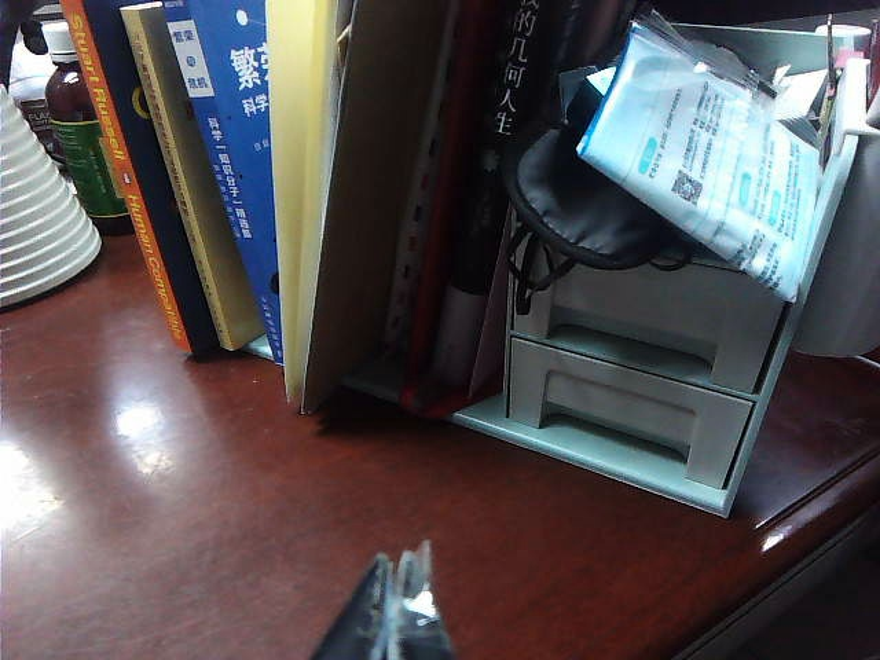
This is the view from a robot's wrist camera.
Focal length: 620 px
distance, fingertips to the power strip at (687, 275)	power strip not found
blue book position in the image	(233, 151)
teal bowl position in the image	not found
